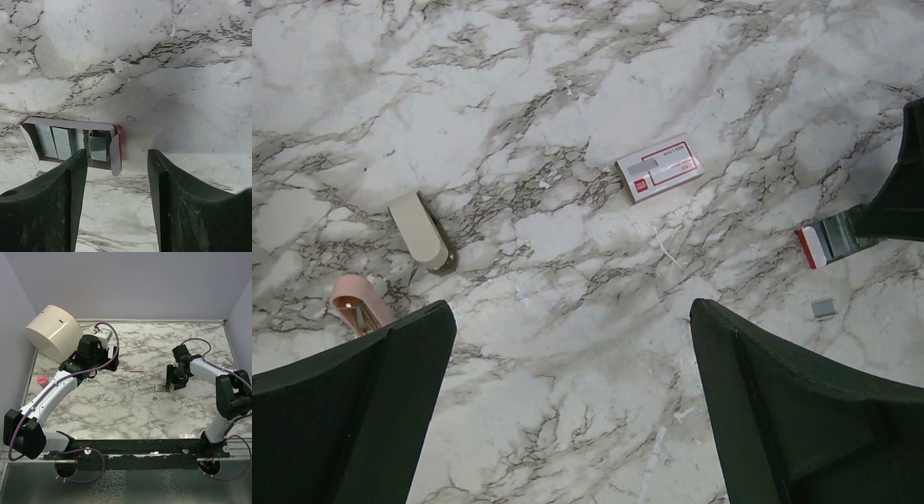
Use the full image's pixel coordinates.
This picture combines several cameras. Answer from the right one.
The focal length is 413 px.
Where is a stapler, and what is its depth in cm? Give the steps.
Pixel: (360, 303)
Edge pixels: (342, 317), (376, 291)
Span in pixels = √((376 − 342)² + (317 − 291)²) = 43 px
True span ≈ 2.8 cm
Depth = focal length × true span ÷ span in pixels = 413 × 2.8 ÷ 43 = 26.9 cm
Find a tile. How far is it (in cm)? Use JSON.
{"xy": [660, 167], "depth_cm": 34.8}
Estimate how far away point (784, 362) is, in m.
0.086
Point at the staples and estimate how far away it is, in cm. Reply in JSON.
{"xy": [822, 307], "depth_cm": 36.4}
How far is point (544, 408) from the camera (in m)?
0.326
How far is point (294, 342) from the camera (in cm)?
31.0
